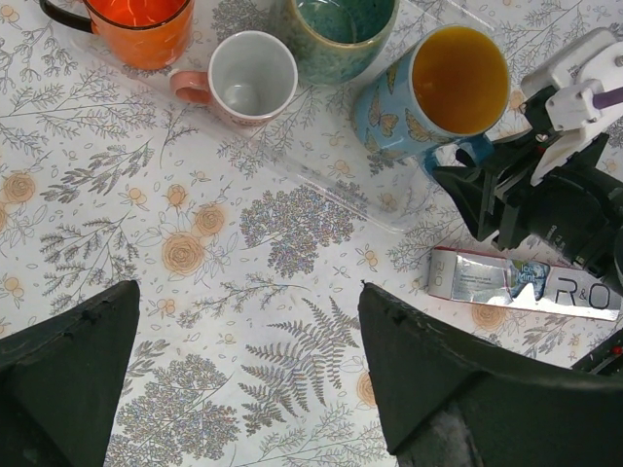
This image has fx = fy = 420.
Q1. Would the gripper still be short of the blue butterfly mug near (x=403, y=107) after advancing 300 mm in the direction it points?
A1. No.

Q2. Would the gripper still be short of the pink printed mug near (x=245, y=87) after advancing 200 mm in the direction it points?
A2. Yes.

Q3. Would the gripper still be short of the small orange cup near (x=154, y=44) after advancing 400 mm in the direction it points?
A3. No.

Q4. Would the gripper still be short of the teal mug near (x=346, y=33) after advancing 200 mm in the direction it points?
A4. Yes.

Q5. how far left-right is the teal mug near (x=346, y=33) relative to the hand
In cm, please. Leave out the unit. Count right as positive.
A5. 9.4

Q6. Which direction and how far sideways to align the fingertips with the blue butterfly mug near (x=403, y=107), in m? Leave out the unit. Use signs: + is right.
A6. 0.118

